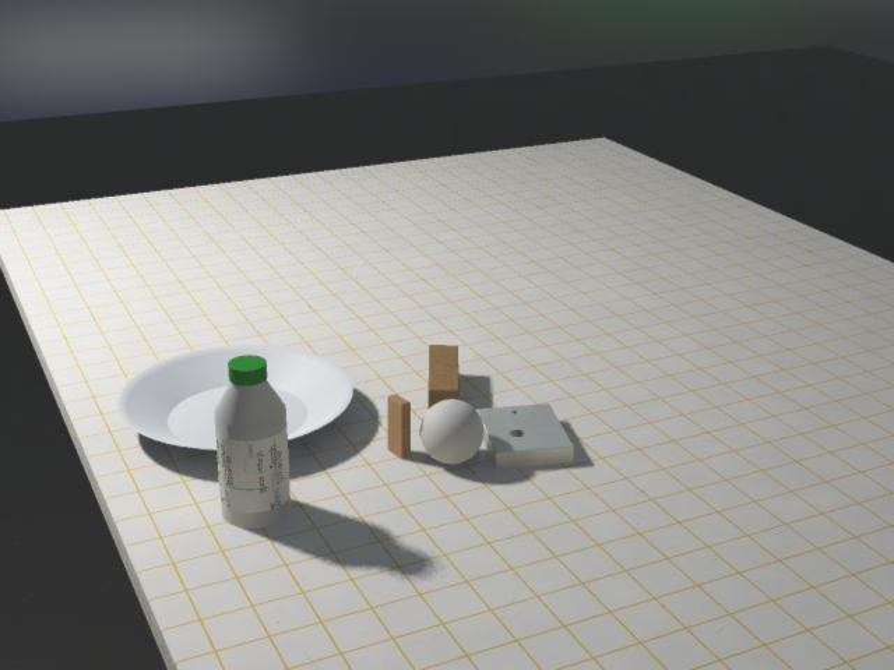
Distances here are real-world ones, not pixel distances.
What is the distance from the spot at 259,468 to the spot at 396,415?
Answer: around 6.2in
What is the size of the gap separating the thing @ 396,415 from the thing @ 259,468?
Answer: around 4.6in
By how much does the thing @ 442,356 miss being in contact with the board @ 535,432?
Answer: around 0.7in
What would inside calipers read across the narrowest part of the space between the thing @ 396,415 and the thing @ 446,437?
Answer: around 0.3in
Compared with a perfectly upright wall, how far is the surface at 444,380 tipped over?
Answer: around 90 degrees
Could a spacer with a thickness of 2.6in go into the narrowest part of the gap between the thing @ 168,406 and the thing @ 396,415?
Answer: no
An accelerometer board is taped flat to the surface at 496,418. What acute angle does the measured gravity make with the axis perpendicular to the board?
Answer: around 0 degrees
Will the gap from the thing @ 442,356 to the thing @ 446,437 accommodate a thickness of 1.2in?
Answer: yes
